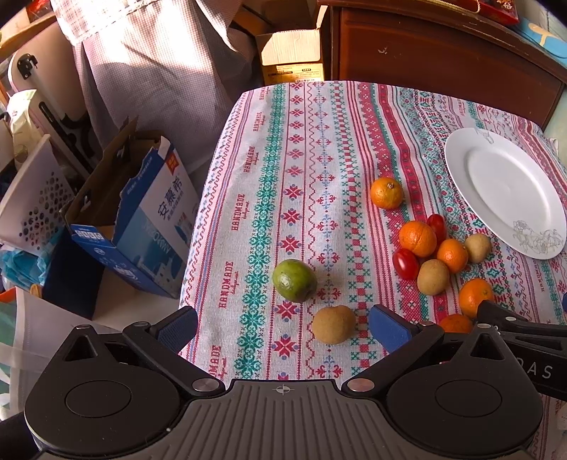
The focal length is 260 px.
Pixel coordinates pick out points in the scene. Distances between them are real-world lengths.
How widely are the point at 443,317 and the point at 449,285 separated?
29 mm

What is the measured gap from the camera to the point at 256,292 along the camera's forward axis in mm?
204

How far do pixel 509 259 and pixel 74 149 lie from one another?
836 millimetres

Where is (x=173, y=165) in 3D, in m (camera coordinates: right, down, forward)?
(-0.218, -0.156, 0.471)

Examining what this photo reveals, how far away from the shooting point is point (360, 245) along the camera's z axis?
219 millimetres

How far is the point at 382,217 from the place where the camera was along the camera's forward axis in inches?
9.14

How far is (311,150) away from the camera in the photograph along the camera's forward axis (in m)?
0.282

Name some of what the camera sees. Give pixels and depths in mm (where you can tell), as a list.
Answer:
- patterned tablecloth [301,170]: 267 mm
- green fruit [293,280]: 179 mm
- white perforated basket [32,197]
- brown kiwi [333,324]: 163 mm

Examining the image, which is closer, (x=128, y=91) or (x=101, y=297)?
(x=128, y=91)

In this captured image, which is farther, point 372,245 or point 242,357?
point 372,245

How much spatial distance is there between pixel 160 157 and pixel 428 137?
42.8 centimetres

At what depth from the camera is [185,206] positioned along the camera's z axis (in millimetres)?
539

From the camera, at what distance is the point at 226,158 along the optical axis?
28.3cm

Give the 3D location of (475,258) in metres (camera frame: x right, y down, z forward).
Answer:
(0.169, 0.012, 0.190)

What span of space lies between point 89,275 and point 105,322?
127 mm

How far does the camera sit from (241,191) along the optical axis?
253 millimetres

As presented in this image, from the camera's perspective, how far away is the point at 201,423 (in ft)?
0.149
